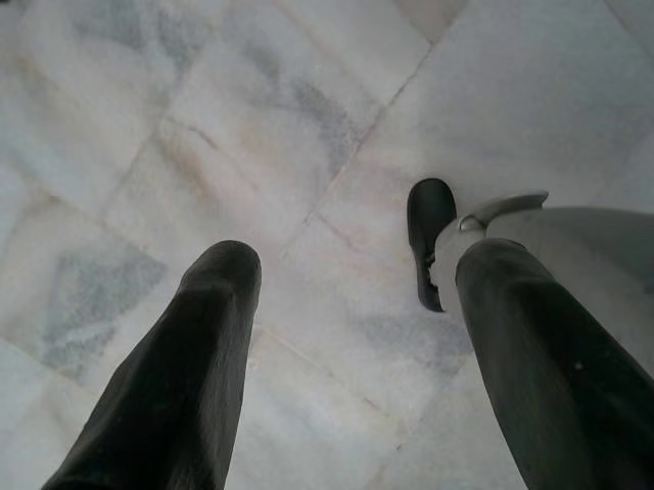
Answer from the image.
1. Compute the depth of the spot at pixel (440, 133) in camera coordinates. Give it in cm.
57.2 centimetres
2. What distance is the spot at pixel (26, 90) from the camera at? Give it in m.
0.611 metres
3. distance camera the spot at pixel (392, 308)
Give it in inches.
23.6 inches
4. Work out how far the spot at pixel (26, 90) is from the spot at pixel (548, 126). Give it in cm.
76.0 centimetres
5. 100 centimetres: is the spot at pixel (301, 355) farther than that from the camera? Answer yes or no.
no
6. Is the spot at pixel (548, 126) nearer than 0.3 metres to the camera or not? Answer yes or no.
no
